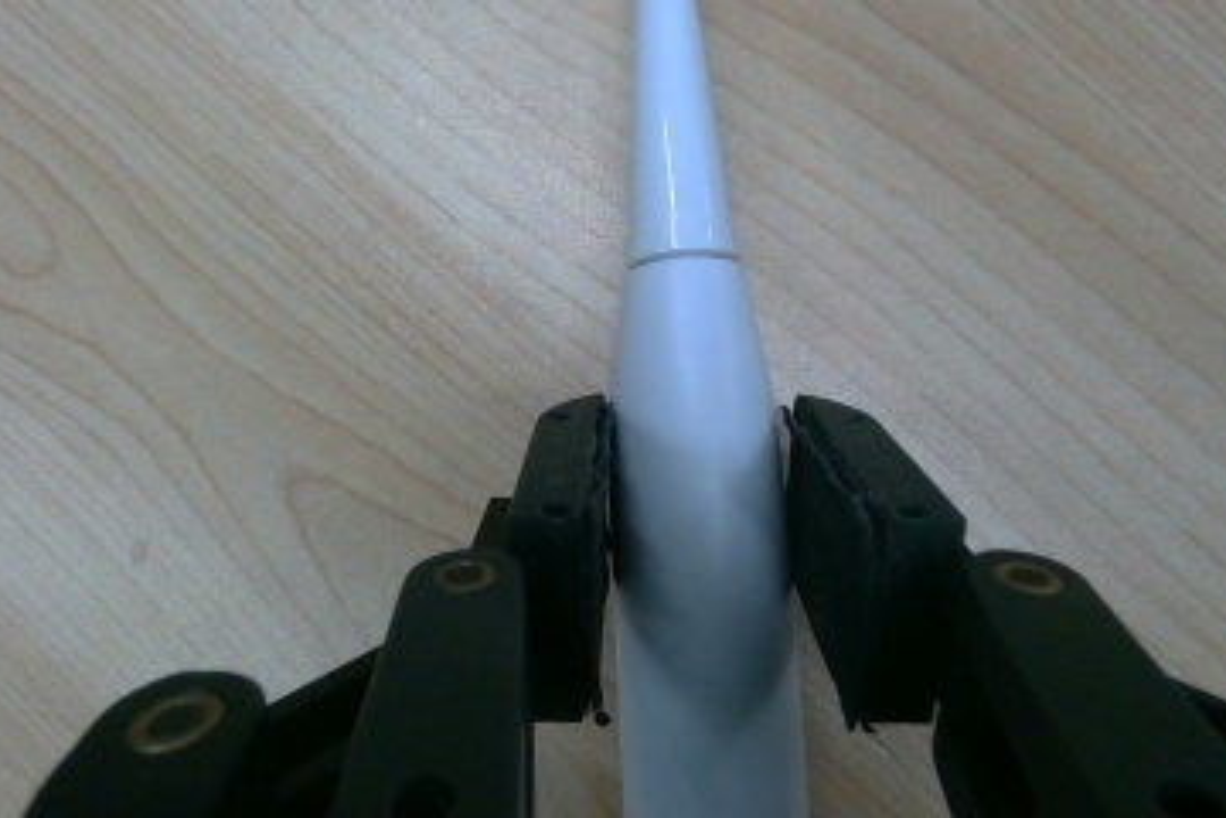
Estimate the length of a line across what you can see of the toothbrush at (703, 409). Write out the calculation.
True size: about 2.0 cm
Endpoints: (613, 415), (776, 405)
Size in the image = sqrt((776 - 613)^2 + (415 - 405)^2) = 163 px
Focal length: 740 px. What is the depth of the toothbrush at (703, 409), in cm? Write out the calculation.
Depth = focal length * true size / size in the image = 740 * 2.0 / 163 = 9.1 cm
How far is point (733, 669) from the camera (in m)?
0.09
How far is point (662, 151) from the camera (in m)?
0.09
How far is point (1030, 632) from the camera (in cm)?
6.1
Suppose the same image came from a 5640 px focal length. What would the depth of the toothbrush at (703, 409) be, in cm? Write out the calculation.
Depth = focal length * true size / size in the image = 5640 * 2.0 / 163 = 69.2 cm
